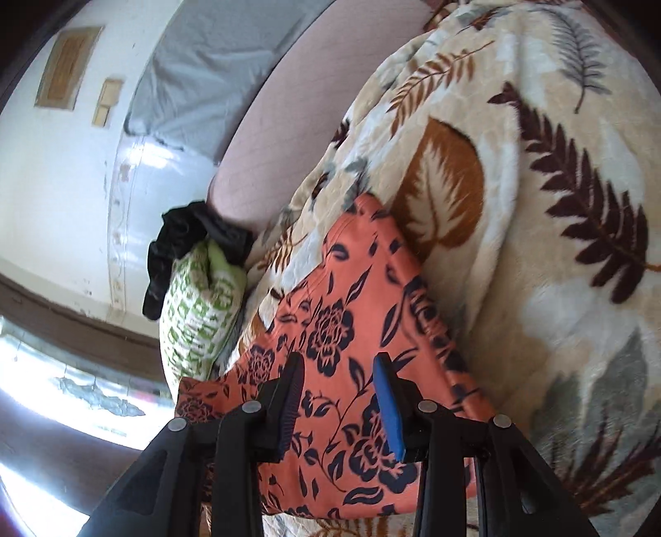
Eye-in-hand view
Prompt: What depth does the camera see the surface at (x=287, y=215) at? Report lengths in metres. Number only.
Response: 0.480

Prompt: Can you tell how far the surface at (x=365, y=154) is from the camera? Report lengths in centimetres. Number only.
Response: 31.3

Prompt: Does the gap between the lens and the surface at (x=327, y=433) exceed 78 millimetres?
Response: Yep

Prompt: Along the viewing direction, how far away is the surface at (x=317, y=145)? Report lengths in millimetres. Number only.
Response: 405

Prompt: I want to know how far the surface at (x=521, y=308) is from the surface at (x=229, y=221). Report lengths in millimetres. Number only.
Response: 544

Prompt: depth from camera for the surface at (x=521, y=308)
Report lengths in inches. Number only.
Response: 4.8

